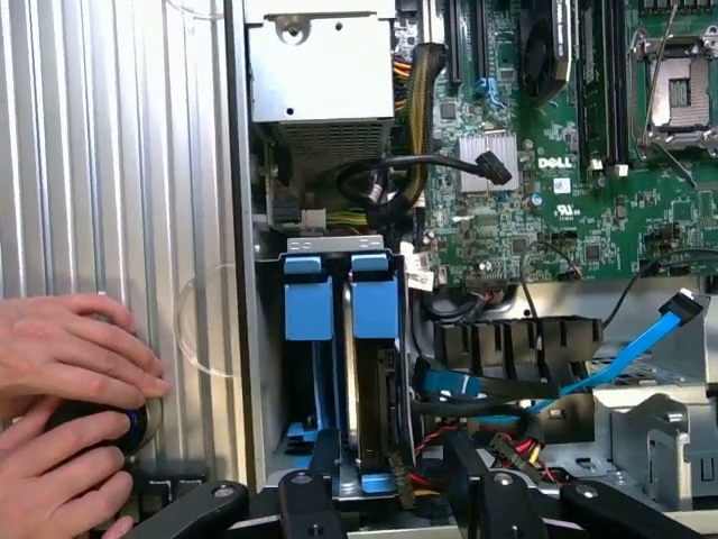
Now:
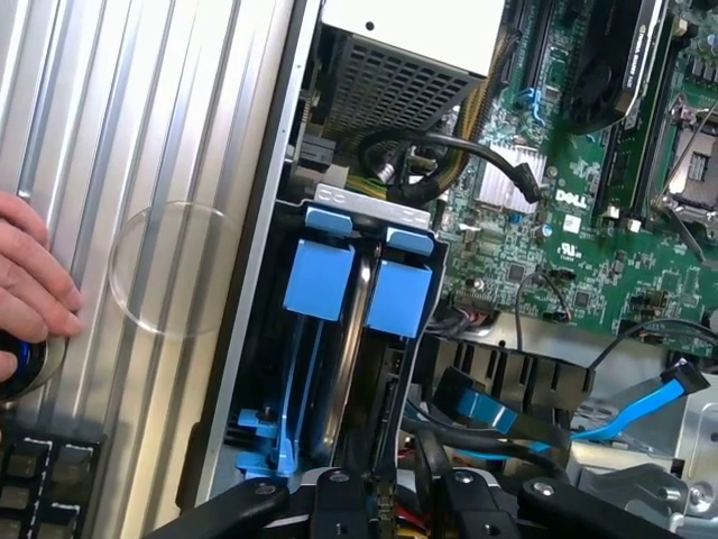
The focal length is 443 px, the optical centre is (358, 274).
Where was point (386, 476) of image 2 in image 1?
[396, 451]
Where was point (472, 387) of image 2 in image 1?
[430, 368]
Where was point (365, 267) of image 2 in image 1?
[346, 290]
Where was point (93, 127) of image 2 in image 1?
[136, 227]
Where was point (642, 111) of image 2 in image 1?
[596, 63]
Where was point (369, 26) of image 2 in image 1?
[289, 111]
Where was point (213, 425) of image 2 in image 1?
[255, 442]
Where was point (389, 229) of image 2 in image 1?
[352, 257]
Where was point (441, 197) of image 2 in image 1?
[417, 205]
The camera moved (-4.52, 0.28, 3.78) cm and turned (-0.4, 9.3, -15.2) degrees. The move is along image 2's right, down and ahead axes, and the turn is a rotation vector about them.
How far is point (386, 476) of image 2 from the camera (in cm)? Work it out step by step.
Match in image 1: (396, 451)
Lens distortion: small
Without the rotation = (396, 451) rotated by (0.4, -9.3, 15.2) degrees = (277, 443)
Disparity in x = 277 - 386 = -109 px
Pixels from centre = 277 - 358 = -81 px
Depth = (focal length * move right - pixels from centre * move ahead) / disparity = (443 * (-4.52) - (-81) * 3.78) / (-109) = (-2002.36 - (-306.18)) / (-109) = -1696.18 / (-109) = 15.6 cm
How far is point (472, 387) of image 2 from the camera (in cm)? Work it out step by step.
Match in image 1: (430, 368)
Lens distortion: small
Without the rotation = (430, 368) rotated by (0.4, -9.3, 15.2) degrees = (332, 370)
Disparity in x = 332 - 472 = -140 px
Pixels from centre = 332 - 358 = -26 px
Depth = (focal length * move right - pixels from centre * move ahead) / disparity = (443 * (-4.52) - (-26) * 3.78) / (-140) = (-2002.36 - (-98.28)) / (-140) = -1904.08 / (-140) = 13.6 cm
